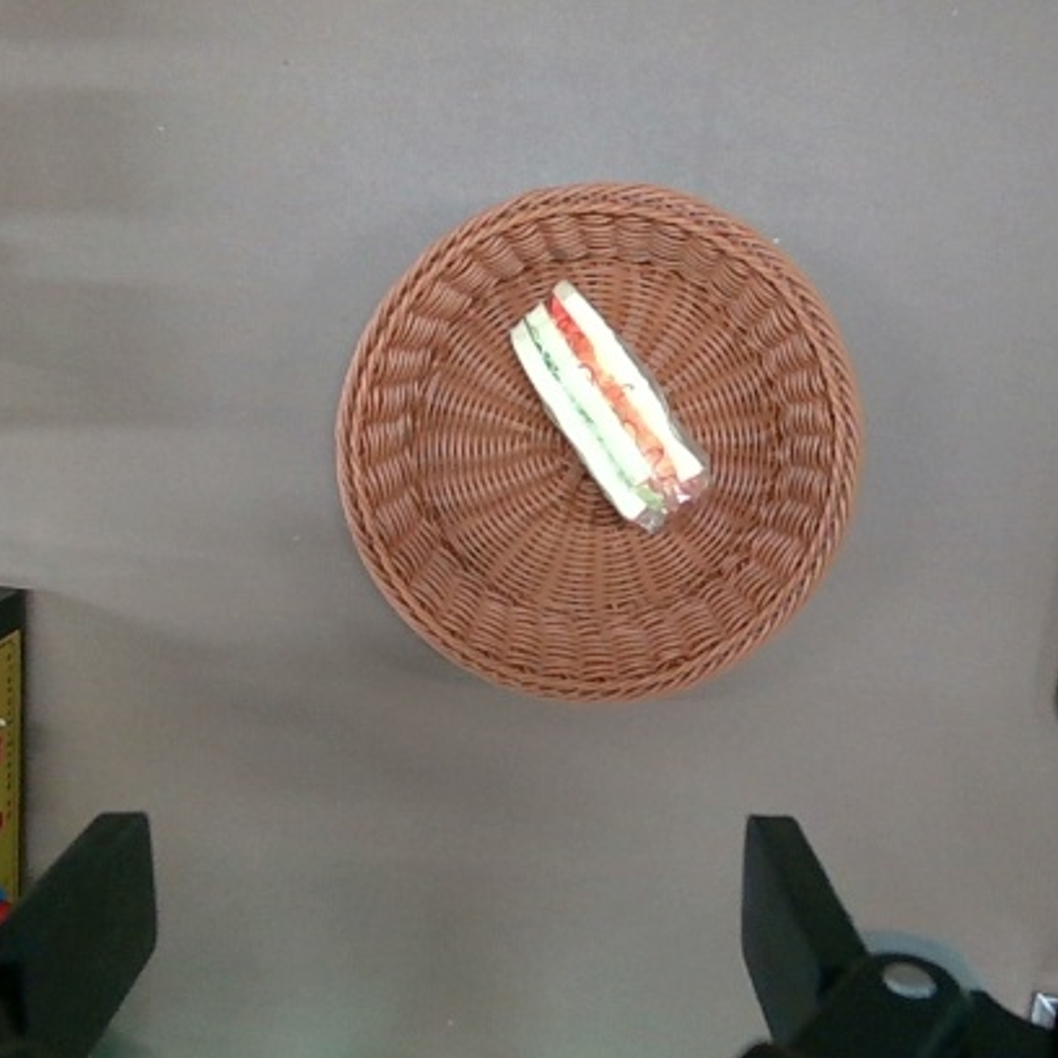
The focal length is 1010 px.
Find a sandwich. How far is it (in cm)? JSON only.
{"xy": [602, 405], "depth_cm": 51.9}
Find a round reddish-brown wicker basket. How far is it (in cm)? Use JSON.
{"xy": [449, 525], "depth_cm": 61.8}
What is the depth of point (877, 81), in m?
0.58
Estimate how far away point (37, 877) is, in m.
0.68
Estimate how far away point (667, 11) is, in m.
0.57
